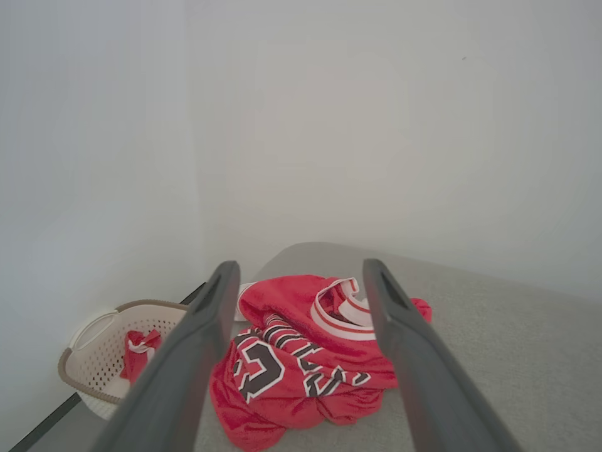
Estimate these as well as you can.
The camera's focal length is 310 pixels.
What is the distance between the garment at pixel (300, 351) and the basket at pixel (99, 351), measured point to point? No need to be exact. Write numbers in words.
Fifty-five centimetres.
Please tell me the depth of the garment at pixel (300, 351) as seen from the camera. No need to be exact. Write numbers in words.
Twenty-six centimetres.
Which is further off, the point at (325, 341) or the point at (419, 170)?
The point at (419, 170).
